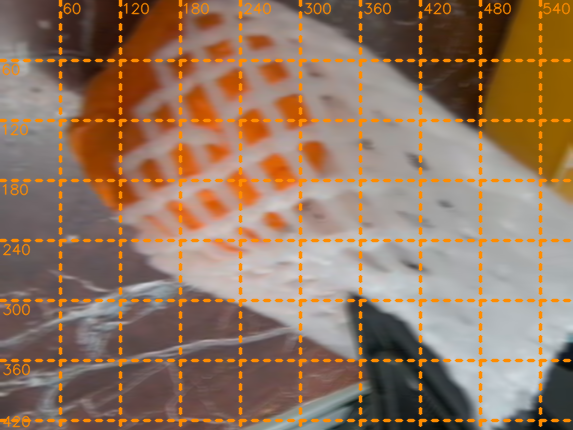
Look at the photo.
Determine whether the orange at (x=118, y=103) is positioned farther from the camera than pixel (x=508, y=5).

No.

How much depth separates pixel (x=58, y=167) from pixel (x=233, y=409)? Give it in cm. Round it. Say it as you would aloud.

Sixteen centimetres.

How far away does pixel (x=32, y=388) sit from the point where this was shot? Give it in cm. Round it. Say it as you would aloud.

Twenty-three centimetres.

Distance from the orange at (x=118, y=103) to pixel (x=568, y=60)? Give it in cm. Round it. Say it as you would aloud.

Seventeen centimetres.

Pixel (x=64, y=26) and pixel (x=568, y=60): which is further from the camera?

Pixel (x=568, y=60).

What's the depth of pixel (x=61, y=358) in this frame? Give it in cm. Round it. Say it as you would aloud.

Twenty-two centimetres.

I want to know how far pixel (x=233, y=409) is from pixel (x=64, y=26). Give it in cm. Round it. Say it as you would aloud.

Twenty-four centimetres.

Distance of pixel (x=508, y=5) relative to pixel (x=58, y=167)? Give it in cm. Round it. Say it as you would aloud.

Twenty centimetres.

